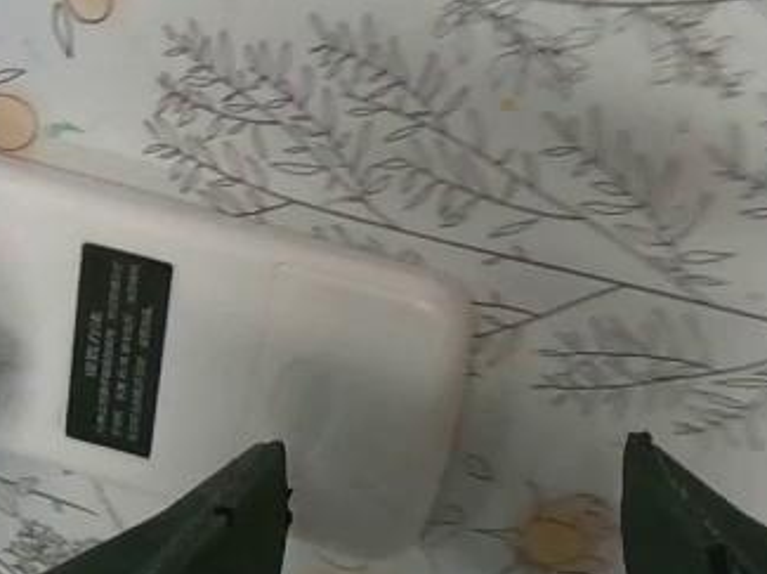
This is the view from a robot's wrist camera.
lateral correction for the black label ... left
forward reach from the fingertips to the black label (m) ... 0.03
